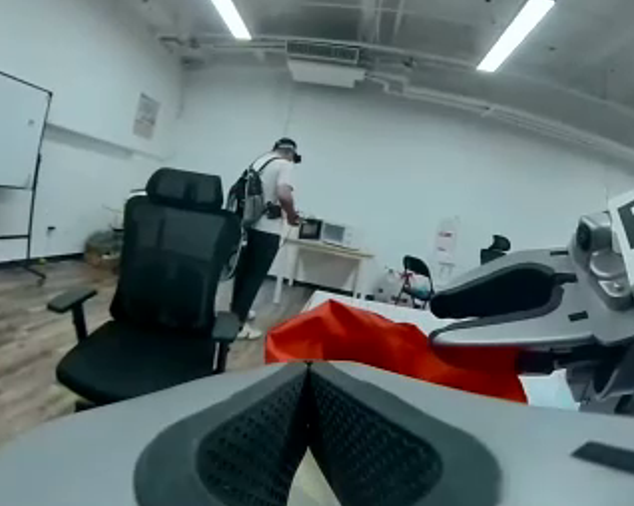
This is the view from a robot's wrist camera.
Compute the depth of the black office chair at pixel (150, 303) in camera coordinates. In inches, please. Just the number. 46.8
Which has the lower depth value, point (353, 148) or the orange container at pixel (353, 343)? orange container at pixel (353, 343)
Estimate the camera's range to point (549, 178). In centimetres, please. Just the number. 369.3
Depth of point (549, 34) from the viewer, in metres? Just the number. 2.550
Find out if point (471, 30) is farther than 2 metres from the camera yes
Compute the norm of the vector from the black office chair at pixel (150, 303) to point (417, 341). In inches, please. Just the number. 47.6
